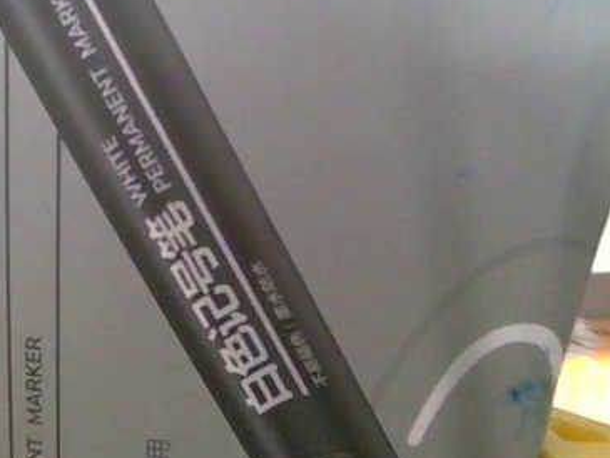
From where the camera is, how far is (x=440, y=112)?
0.068 metres

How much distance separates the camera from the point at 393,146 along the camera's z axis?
6.8 centimetres

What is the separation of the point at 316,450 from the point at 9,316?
0.037m

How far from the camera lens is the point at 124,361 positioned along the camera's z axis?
0.230 ft

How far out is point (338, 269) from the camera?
7.1cm

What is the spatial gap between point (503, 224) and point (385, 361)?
19 millimetres

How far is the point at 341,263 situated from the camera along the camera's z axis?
0.071m

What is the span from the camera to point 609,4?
0.220ft

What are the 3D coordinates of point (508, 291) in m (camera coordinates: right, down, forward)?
(0.022, 0.007, 0.074)

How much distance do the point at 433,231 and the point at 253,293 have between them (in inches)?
0.79

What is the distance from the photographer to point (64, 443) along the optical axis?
0.073 m

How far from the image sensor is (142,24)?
61 millimetres

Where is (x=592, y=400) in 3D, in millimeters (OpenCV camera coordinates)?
(70, 42, 172)

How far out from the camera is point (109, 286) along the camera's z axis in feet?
0.222

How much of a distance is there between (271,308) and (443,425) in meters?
0.024

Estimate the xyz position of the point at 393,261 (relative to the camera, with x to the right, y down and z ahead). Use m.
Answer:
(0.009, 0.003, 0.072)

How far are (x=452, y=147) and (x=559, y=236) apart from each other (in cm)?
1.6
